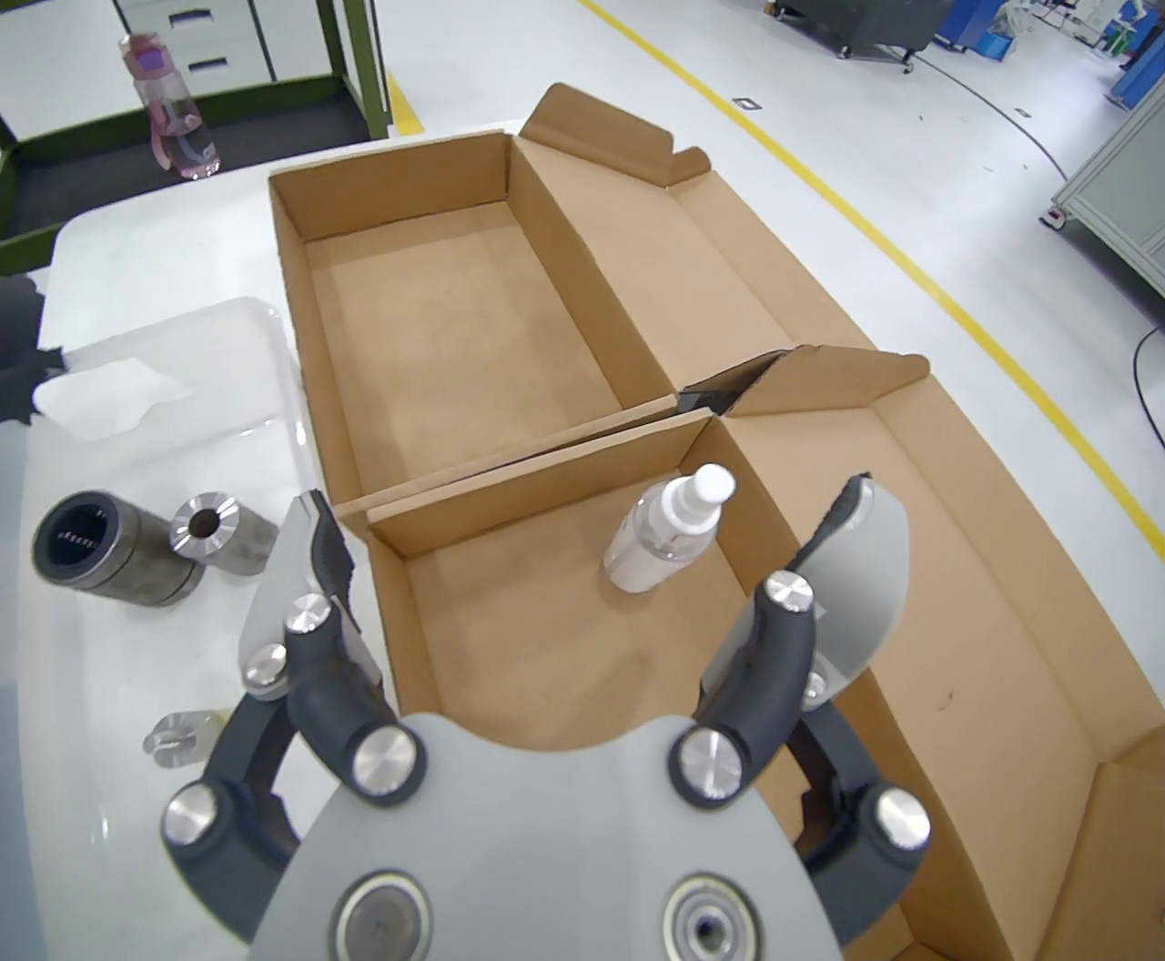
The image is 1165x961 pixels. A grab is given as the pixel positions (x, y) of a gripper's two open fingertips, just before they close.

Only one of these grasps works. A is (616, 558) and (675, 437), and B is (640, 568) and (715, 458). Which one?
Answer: B

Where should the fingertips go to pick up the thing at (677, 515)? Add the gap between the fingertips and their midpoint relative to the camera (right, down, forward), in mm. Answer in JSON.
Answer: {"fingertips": [[677, 579], [682, 450]], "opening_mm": 61, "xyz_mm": [48, 21, 191]}

